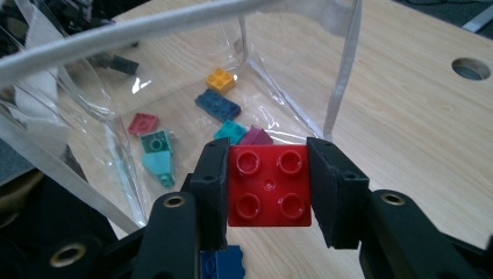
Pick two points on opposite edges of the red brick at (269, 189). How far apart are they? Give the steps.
Actual span ≈ 3.0 cm
Opposite edges: (269, 145), (269, 226)
Span in the image = 226 − 145 = 81 px
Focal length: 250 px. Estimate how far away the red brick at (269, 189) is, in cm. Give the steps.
Distance from the camera = focal length × actual span / span in the image = 250 × 3.0 / 81 = 9.3 cm
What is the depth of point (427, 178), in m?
0.287
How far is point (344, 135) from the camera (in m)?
0.326
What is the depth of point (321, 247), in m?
0.256
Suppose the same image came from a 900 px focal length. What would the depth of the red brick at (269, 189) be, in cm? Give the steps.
Distance from the camera = focal length × actual span / span in the image = 900 × 3.0 / 81 = 33.3 cm
